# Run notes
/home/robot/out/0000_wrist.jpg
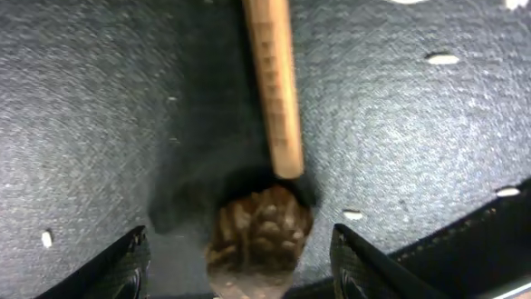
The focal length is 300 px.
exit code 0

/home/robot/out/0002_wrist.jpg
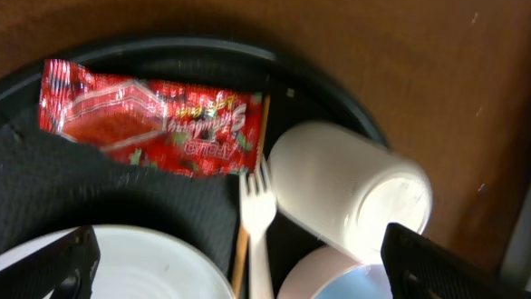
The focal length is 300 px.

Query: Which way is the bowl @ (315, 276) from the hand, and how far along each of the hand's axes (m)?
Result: right: 0.051 meters / down: 0.106 meters / forward: 0.070 meters
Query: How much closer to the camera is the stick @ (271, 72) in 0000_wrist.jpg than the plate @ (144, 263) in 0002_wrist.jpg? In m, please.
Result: 0.129 meters
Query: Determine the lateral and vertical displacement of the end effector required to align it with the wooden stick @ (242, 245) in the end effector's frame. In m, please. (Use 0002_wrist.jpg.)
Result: right: 0.000 meters / down: 0.096 meters
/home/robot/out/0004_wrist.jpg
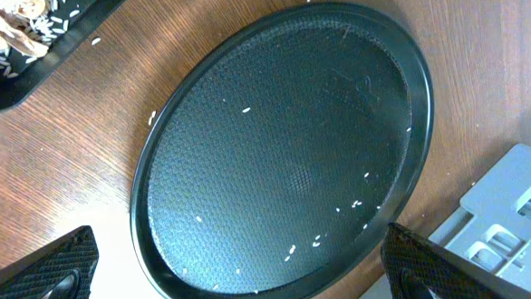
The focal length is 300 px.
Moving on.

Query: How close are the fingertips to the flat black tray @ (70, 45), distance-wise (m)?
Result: 0.160 meters
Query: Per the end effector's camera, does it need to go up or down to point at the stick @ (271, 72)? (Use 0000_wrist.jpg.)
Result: up
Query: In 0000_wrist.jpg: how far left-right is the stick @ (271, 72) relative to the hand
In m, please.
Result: right: 0.007 meters
